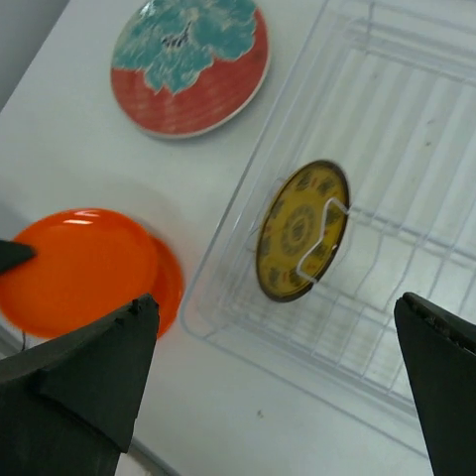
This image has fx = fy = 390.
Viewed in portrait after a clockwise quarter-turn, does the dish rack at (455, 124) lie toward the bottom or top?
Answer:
bottom
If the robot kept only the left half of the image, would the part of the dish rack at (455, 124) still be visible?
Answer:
no
